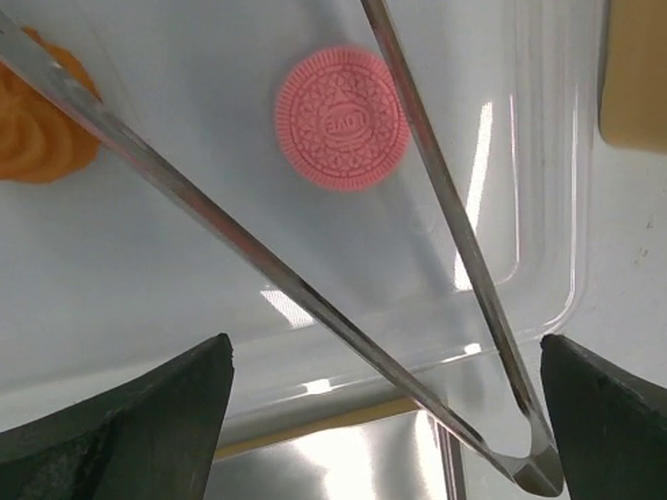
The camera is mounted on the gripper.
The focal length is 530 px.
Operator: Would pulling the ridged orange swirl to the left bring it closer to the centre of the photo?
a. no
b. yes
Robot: a. no
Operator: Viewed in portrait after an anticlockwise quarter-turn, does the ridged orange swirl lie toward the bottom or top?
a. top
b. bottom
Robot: b. bottom
